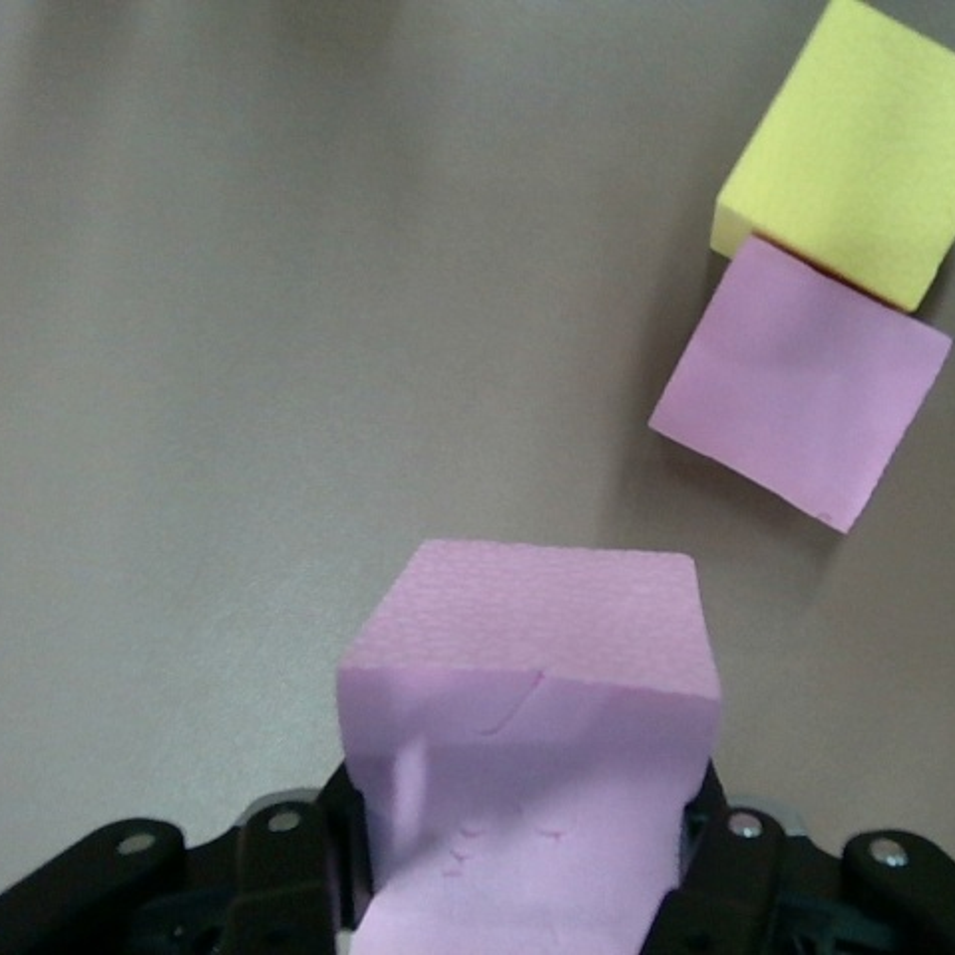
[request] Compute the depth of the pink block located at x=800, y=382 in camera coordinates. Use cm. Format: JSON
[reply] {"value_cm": 21.2}
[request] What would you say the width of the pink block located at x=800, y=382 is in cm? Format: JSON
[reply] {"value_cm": 6.3}
